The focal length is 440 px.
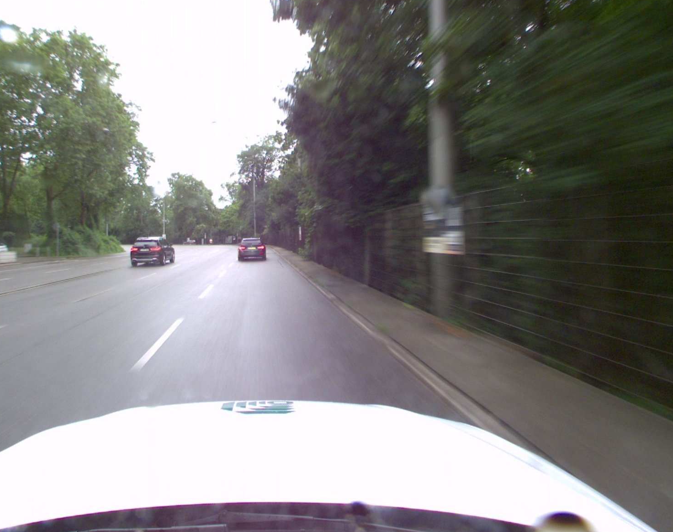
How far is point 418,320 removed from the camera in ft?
24.3

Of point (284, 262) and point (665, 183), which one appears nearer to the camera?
point (665, 183)

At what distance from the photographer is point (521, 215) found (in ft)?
20.6

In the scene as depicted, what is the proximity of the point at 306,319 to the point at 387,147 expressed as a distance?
5.87 m

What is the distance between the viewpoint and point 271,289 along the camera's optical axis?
40.5 feet

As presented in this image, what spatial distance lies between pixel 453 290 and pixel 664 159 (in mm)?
4824

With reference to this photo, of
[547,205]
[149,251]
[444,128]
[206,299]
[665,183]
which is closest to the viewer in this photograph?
[665,183]

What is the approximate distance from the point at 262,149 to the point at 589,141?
76.8m

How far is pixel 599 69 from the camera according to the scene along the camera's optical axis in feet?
13.2

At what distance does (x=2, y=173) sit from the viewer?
41.7 meters

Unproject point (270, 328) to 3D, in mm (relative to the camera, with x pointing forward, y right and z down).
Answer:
(7394, -1161, 1020)

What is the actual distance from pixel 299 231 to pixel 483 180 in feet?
67.4

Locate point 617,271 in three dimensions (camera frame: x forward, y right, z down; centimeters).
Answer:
(654, 348, 3)

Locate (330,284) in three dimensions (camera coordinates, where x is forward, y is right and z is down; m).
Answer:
(12.52, -0.30, 0.49)

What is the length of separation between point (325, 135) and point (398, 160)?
2.27 meters

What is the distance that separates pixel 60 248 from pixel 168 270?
3059cm

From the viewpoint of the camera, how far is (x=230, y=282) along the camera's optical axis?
14.5 meters

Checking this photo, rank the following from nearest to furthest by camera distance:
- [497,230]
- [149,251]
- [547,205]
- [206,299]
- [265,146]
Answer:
[547,205], [497,230], [206,299], [149,251], [265,146]

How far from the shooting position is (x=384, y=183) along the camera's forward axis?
1260cm

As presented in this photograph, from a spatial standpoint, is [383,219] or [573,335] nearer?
[573,335]

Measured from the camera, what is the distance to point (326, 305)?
9.83 metres

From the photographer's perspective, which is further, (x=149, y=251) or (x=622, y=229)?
(x=149, y=251)

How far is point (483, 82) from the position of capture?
4.11m
